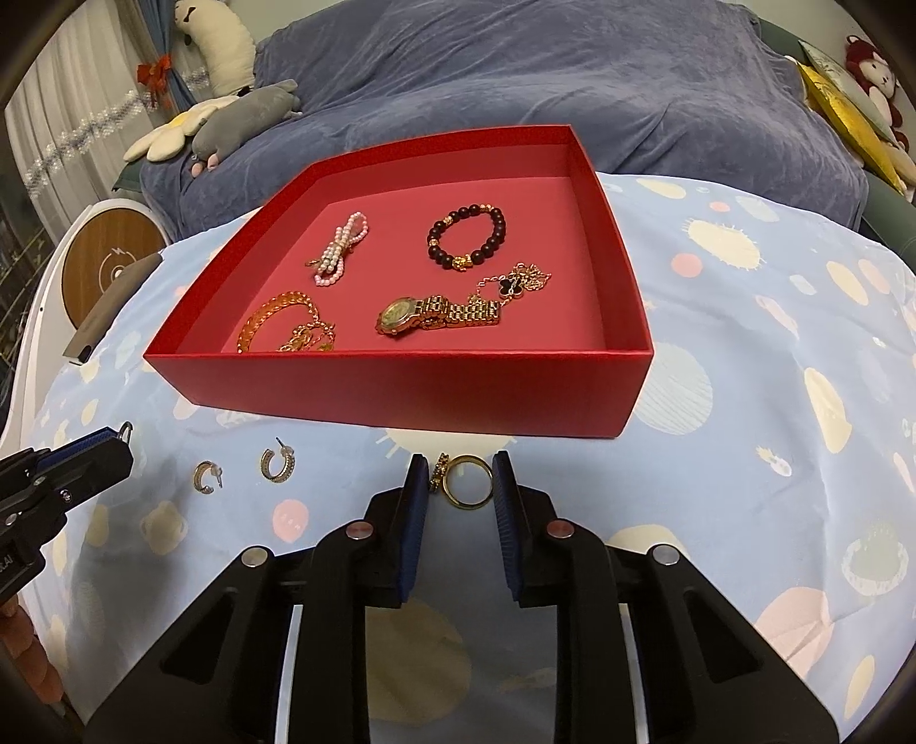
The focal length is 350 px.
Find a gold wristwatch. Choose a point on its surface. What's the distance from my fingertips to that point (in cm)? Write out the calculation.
Where the fingertips would meet: at (461, 468), depth ≈ 12.9 cm
Gold wristwatch: at (427, 313), depth ≈ 16.7 cm
Forward = object depth − fingertip depth = 16.7 − 12.9 = 3.8 cm
Right of the fingertips ≈ -1.6 cm
Down from the fingertips ≈ -6.4 cm
Distance = √(forward² + right² + down²) = √(3.8² + (-1.6)² + (-6.4)²) = 7.6 cm
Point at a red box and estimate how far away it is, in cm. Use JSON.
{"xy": [567, 355], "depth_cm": 8.9}
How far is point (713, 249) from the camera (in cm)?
18.6
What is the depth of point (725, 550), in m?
0.088
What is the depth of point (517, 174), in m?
0.264
